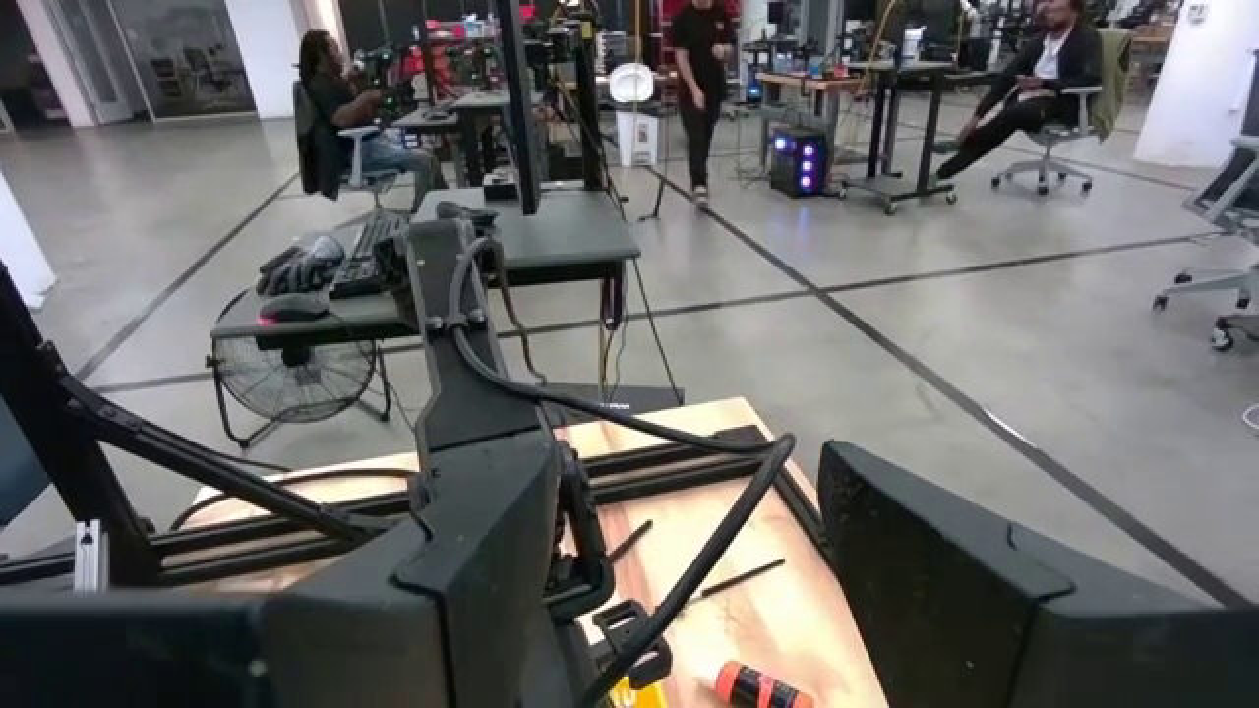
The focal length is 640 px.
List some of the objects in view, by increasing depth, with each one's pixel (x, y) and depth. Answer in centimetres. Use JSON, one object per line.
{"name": "black computer mouse", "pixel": [284, 307], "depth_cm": 113.9}
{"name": "gray desk", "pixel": [573, 235], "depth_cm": 127.9}
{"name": "gray desk", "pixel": [418, 122], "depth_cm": 348.1}
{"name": "office chair", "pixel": [1098, 107], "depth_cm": 444.9}
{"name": "gray desk", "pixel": [878, 179], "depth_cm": 511.0}
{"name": "black computer tower", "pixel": [799, 156], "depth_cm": 511.1}
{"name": "white trash bin", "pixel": [638, 134], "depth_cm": 619.8}

